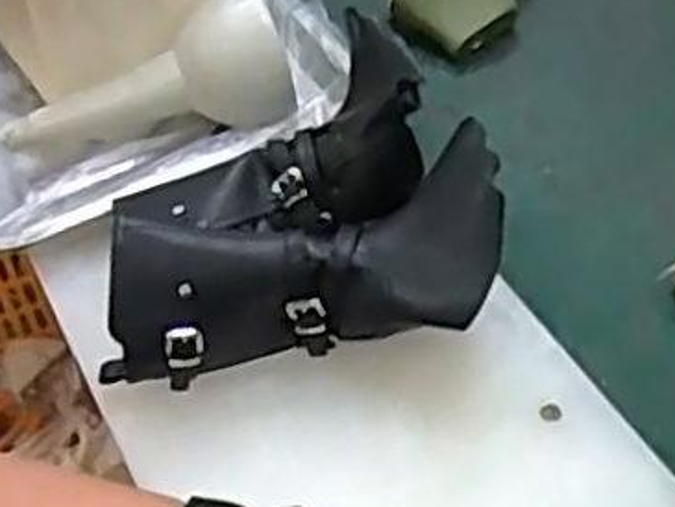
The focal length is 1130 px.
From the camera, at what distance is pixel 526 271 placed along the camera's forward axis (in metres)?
0.74

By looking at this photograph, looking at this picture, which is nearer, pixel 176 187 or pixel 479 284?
pixel 479 284

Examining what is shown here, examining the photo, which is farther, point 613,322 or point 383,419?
point 613,322

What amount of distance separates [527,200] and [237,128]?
0.670 ft

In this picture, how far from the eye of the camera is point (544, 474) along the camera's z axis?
593 mm

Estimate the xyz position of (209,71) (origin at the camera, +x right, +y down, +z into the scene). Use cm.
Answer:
(-8.4, -12.0, 74.7)

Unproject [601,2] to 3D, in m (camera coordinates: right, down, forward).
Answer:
(0.212, -0.201, 0.921)

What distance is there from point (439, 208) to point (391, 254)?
3.5 cm

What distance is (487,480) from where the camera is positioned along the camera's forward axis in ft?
1.95

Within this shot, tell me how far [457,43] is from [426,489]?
0.42 metres

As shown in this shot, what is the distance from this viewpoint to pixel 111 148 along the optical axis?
76.2 cm

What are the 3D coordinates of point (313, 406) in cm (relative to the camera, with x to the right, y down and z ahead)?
(-1.4, 8.7, 64.1)

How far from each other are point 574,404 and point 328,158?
0.20 m

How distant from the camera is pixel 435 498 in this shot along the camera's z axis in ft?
1.93

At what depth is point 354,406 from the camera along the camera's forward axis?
25.07 inches

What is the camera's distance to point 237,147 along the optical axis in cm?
72.8

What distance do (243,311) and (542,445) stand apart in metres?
0.17

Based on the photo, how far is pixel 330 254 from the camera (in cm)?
60.5

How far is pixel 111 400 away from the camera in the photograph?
637mm

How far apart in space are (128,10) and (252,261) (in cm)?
29.8

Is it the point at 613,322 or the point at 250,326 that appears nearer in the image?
the point at 250,326
